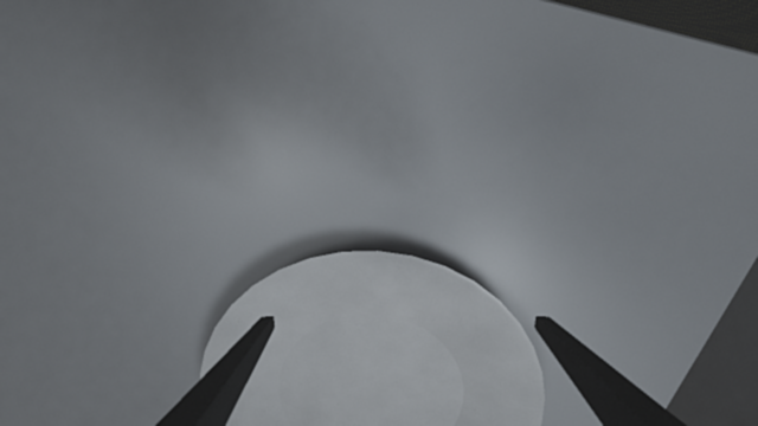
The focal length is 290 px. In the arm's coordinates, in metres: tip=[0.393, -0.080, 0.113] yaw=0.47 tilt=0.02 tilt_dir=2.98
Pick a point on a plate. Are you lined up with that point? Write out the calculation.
Plate: at (380, 348)
Going straight down, the gripper lands at: (396, 240)
Offset right in the picture ≈ -0.011 m
Offset up in the picture ≈ -0.076 m
Picture right, in the arm's axes = (cos(yaw), sin(yaw)) = (cos(0.47), sin(0.47)) = (0.892, 0.453)
Picture up, in the arm's axes = (-sin(yaw), cos(yaw)) = (-0.453, 0.892)
Move = offset right * picture right + offset up * picture up = -0.011 * (0.892, 0.453) + (-0.076) * (-0.453, 0.892) = (0.025, -0.073) m
Goal = tip + move = (0.393, -0.080) + (0.025, -0.073) = (0.418, -0.153) m
Length of the move = sqrt(0.025^2 + (-0.073)^2) = 0.077 m
Lined up (within 0.02 m)? 0.077 >= 0.02, so no
